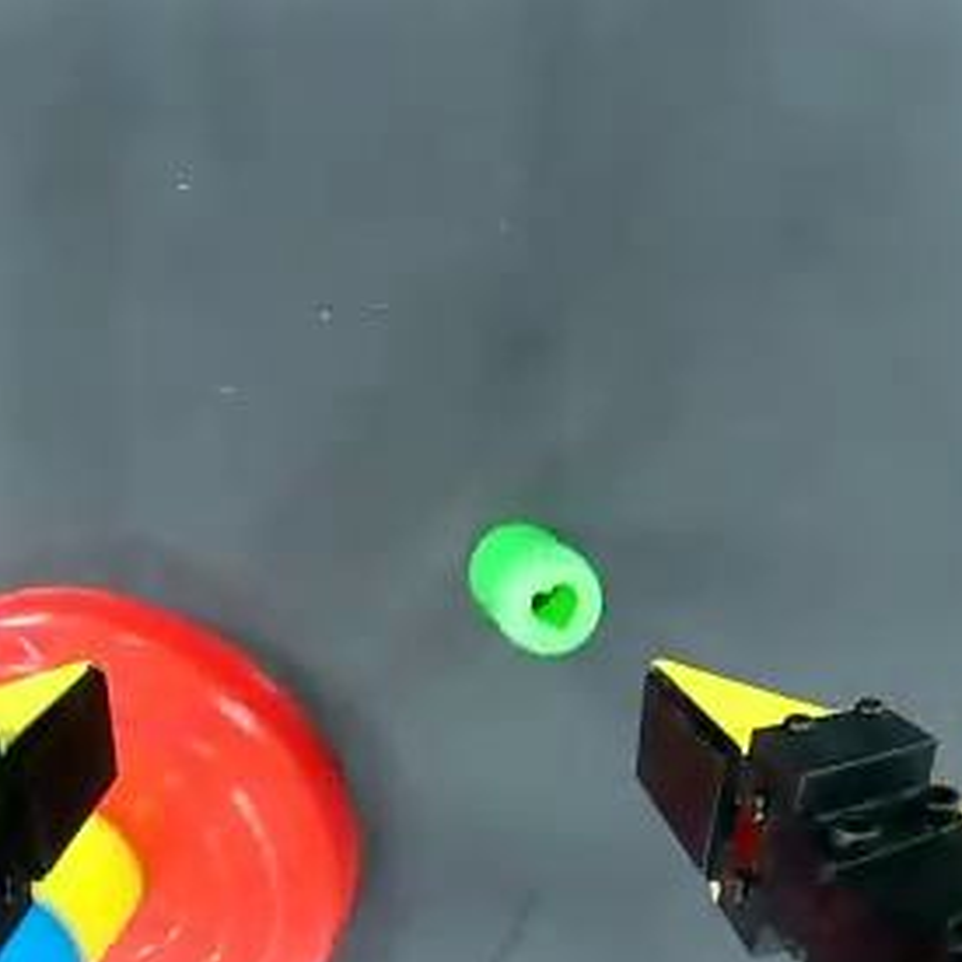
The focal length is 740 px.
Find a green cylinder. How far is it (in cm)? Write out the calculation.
Pixel: (533, 582)
Edges: (497, 627), (574, 550)
Size in the image = sqrt((574 - 497)**2 + (627 - 550)**2) = 109 px
Physical size ~ 2.4 cm
Depth = focal length * physical size / size in the image = 740 * 2.4 / 109 = 16.3 cm
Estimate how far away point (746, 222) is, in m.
0.217
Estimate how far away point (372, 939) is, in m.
0.202
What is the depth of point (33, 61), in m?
0.223
